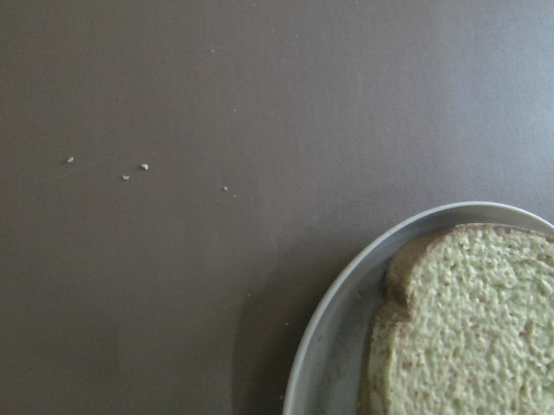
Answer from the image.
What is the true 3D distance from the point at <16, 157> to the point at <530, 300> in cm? 21.4 cm
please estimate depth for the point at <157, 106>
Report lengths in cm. 18.3 cm
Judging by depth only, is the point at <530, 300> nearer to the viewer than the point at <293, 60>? Yes
